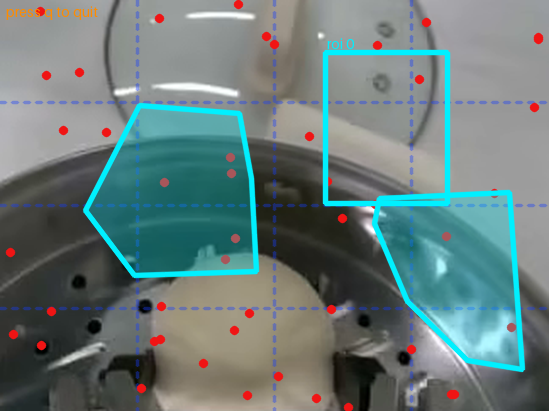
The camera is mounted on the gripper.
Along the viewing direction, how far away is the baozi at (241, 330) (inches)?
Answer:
8.8 inches
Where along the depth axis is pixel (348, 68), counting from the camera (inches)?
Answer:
19.1 inches
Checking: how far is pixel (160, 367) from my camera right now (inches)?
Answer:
8.7 inches
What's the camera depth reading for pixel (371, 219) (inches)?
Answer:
9.2 inches
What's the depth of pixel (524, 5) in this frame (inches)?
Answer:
21.5 inches
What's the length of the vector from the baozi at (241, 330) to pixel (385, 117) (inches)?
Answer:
11.8 inches
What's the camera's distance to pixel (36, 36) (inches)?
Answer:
18.3 inches
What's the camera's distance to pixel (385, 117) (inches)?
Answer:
18.7 inches
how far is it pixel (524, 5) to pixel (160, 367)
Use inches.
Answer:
19.4 inches
